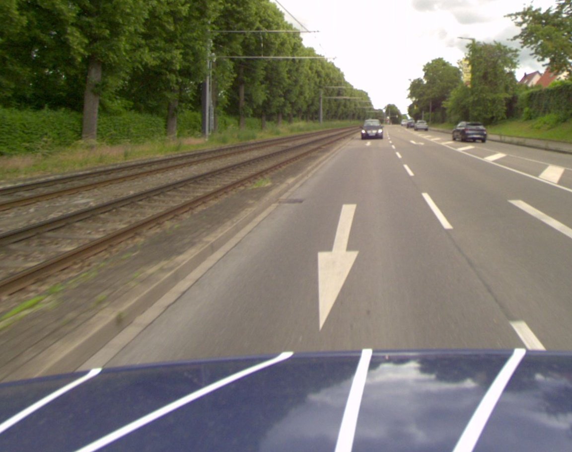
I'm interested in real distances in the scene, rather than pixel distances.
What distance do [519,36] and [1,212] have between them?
26.4 metres

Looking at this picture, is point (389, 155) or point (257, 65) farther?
point (257, 65)

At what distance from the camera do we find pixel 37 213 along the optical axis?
401 inches

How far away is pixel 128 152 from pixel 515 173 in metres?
15.4

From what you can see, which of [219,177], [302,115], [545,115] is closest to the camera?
[219,177]

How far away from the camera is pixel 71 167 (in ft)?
54.9

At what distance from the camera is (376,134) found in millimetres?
35869

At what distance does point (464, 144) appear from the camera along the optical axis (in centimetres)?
2598

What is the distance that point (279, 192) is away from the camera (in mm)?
10172

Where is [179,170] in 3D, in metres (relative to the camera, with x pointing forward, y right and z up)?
(17.17, -3.66, 2.09)

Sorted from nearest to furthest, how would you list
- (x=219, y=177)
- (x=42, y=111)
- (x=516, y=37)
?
(x=219, y=177), (x=42, y=111), (x=516, y=37)

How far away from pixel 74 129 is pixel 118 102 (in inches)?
153

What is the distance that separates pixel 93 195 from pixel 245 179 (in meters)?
4.38

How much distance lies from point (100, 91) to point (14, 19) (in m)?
4.86

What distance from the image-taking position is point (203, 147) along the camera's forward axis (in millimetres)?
26544

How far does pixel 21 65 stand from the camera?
1806 centimetres

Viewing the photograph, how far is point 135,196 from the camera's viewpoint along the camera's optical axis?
1175cm

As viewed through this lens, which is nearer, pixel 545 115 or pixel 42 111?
pixel 42 111

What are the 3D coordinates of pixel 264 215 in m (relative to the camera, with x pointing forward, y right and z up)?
(8.47, -0.31, 0.22)

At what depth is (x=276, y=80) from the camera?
47.9 meters

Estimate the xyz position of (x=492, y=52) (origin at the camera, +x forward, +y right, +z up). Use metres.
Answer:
(42.28, 21.77, 17.84)

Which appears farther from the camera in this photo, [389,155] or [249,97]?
[249,97]

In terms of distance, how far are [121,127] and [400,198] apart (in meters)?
17.5
